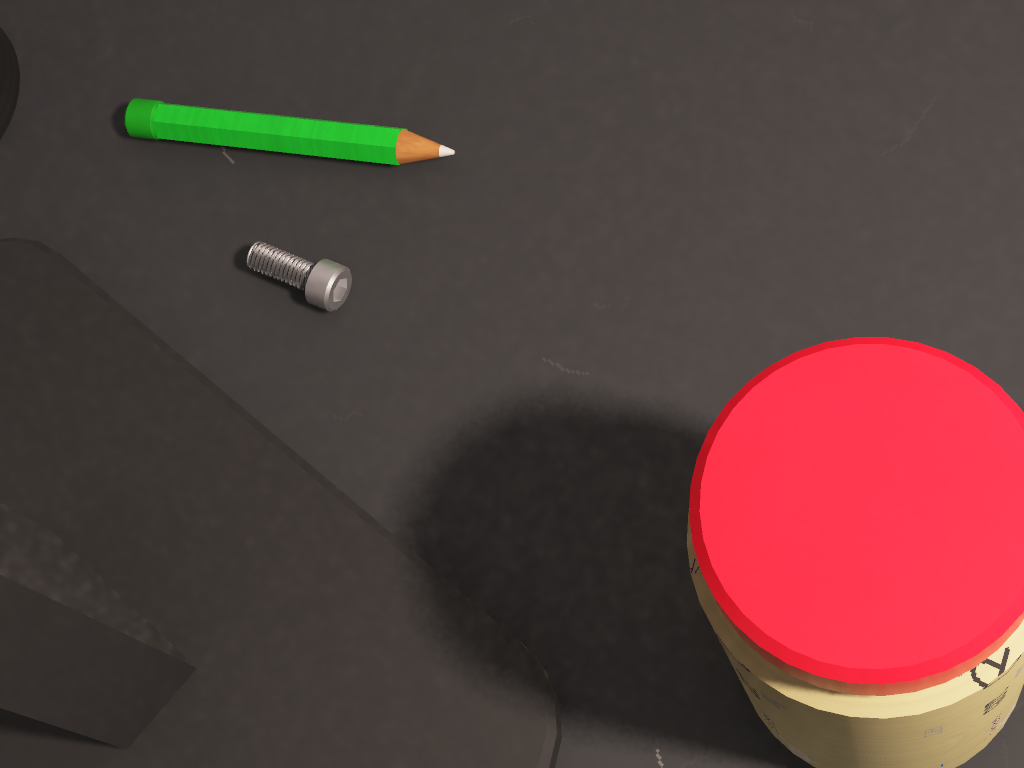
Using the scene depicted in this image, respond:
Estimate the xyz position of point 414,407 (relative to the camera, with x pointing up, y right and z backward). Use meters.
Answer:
(-0.006, -0.025, -0.427)

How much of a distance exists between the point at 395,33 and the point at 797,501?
0.237m

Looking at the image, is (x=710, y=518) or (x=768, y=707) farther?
(x=768, y=707)

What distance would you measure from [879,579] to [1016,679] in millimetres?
55

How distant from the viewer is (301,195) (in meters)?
0.456

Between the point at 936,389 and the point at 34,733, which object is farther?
the point at 34,733

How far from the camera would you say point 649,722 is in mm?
388

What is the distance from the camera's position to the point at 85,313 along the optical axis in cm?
44.6

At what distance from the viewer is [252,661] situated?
403 millimetres

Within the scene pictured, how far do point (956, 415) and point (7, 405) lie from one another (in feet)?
0.864

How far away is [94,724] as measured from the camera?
38.2cm

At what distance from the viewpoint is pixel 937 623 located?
0.265m

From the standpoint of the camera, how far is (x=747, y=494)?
0.914 feet

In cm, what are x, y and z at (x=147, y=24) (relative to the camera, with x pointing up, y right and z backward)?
(10.3, -10.5, -48.7)

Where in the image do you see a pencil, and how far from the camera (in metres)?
(278, 133), 0.452 metres

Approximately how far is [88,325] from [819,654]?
0.246m

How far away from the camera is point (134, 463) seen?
1.404ft

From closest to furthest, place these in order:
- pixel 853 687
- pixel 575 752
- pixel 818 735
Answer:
pixel 853 687
pixel 818 735
pixel 575 752
